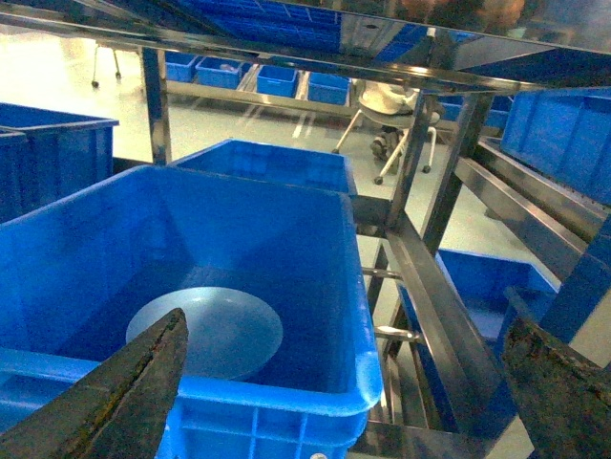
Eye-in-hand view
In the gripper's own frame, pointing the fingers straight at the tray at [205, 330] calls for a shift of 14.9 centimeters left and 27.9 centimeters down.
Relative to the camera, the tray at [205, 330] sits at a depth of 49.2 centimeters.
